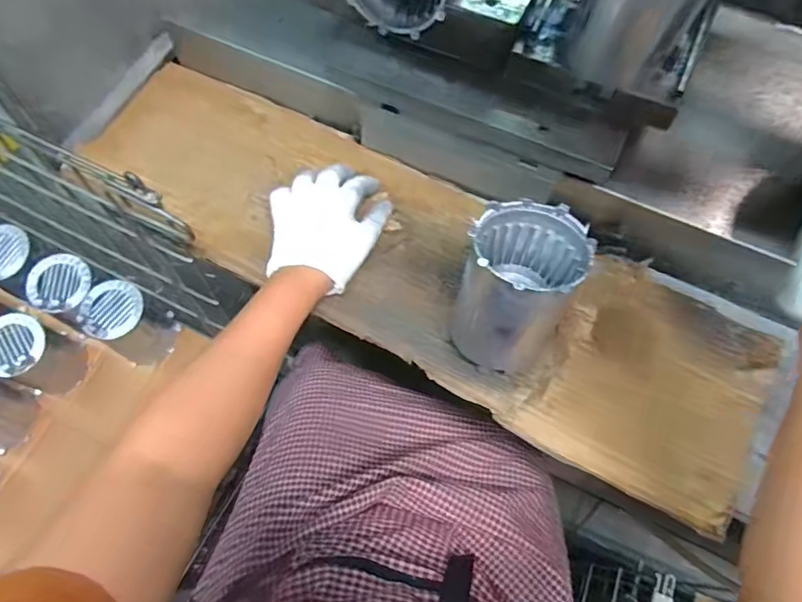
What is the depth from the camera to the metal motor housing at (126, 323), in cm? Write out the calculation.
Edge pixels: (84, 297), (173, 347)
Real size parallel to the image plane: about 15.3 cm
Apparent size = sqrt((173 - 84)^2 + (347 - 297)^2) = 102 px
Focal length: about 500 px
Depth = focal length * real size / apparent size = 500 * 15.3 / 102 = 75.0 cm
